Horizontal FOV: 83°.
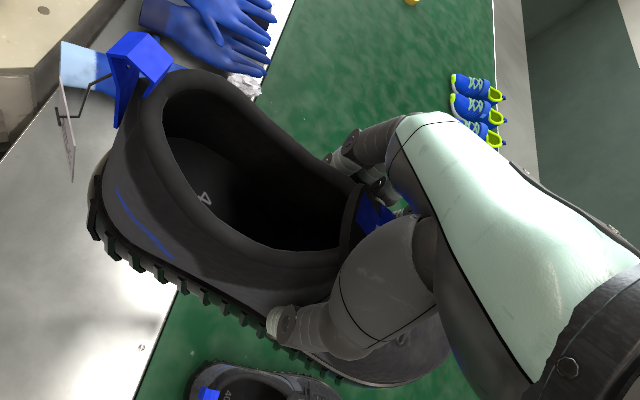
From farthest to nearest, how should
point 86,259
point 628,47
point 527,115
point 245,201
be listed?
point 628,47
point 527,115
point 86,259
point 245,201

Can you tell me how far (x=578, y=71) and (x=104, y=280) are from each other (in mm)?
3180

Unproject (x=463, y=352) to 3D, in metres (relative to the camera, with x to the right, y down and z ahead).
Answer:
(0.032, 0.034, 0.080)

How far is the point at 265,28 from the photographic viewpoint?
2.272 ft

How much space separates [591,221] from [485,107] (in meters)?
1.067

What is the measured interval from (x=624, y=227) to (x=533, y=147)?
1.118 m

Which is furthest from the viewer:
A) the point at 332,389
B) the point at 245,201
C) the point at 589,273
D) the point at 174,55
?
the point at 174,55

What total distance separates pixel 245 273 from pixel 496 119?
1.119m

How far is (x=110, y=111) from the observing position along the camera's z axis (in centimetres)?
50.3

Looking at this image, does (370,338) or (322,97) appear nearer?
(370,338)

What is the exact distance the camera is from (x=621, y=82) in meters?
2.284

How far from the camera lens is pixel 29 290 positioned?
397mm

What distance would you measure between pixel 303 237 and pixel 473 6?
4.967ft

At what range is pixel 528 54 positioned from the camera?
305.9 cm

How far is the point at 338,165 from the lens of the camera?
0.625 ft

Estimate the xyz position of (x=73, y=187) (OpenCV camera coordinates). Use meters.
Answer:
(-0.308, -0.016, 0.450)

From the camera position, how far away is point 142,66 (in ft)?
0.361

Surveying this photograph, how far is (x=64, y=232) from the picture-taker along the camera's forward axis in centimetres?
43.1

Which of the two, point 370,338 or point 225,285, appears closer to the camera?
point 370,338

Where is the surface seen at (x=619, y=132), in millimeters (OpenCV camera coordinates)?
(1799, -406, 2160)

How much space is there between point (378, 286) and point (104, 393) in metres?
0.446

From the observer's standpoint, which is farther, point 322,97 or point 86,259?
point 322,97

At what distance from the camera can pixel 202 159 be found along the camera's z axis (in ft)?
0.646
